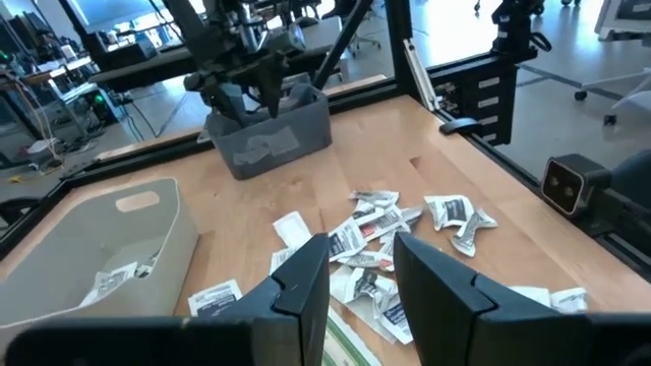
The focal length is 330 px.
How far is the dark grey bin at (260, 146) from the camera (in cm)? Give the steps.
Actual span ≈ 17.7 cm
Edges: (219, 150), (329, 112)
Span in pixels = √((329 - 219)² + (150 - 112)²) = 116 px
Depth = focal length · actual span / span in pixels = 330 · 17.7 / 116 = 50.4 cm
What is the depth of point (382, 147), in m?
0.508
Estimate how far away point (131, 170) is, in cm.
66.4
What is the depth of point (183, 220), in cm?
38.7
